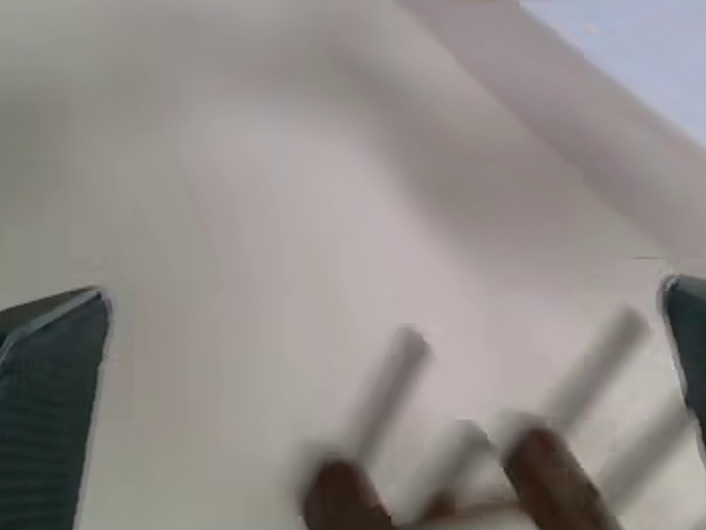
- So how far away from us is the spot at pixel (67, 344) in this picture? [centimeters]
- roughly 8.5 centimeters
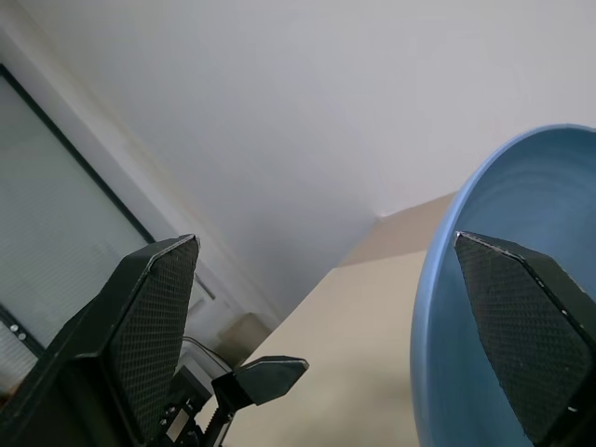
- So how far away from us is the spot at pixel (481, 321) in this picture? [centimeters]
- roughly 8.9 centimeters
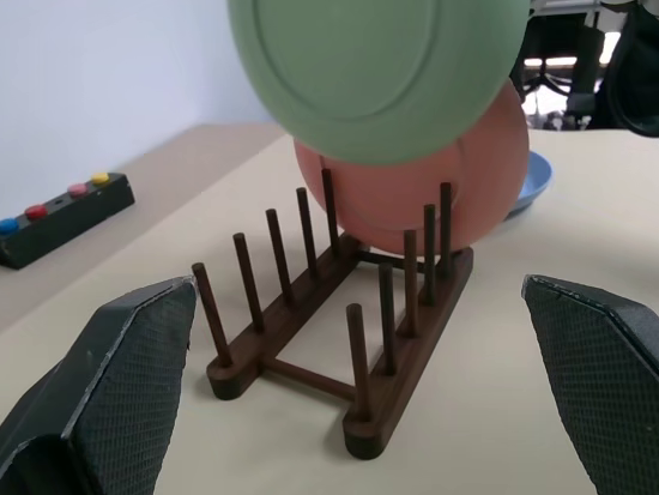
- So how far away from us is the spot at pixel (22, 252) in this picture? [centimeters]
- roughly 49.3 centimeters
